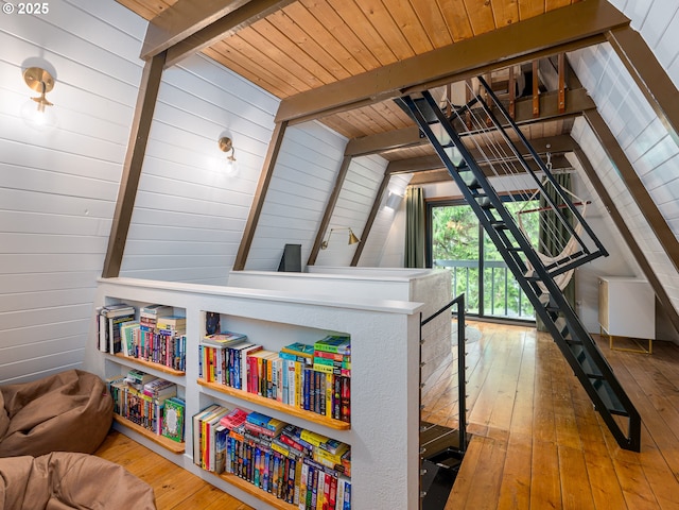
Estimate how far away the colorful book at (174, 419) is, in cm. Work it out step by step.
Opposite edges: (176, 397), (175, 441)
Real size ≈ 27.6 cm
Size in the image = √((176 − 175)² + (441 − 397)²) = 44 px
Focal length ≈ 320 px
Distance from the camera = focal length × real size ÷ size in the image = 320 × 27.6 ÷ 44 = 200.7 cm
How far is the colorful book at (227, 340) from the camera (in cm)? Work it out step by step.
Opposite edges: (201, 342), (247, 337)
Real size ≈ 26.1 cm
Size in the image = √((247 − 201)² + (342 − 337)²) = 46 px
Distance from the camera = focal length × real size ÷ size in the image = 320 × 26.1 ÷ 46 = 181.6 cm
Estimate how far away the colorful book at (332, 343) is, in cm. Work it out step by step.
Opposite edges: (314, 343), (350, 345)
Real size ≈ 16.6 cm
Size in the image = √((350 − 314)² + (345 − 343)²) = 36 px
Distance from the camera = focal length × real size ÷ size in the image = 320 × 16.6 ÷ 36 = 147.6 cm
